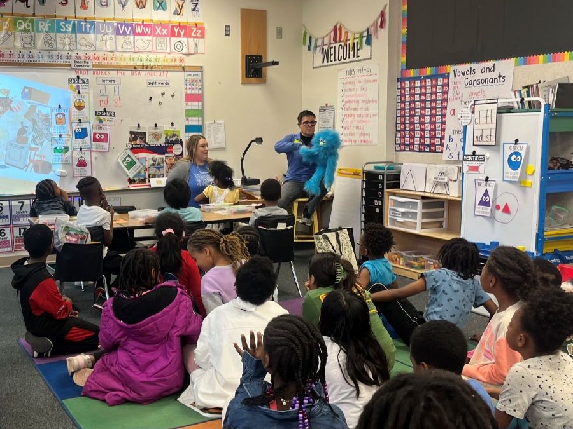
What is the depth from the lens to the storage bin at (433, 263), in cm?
577.7
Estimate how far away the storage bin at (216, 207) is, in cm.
556.2
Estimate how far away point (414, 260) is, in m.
5.941
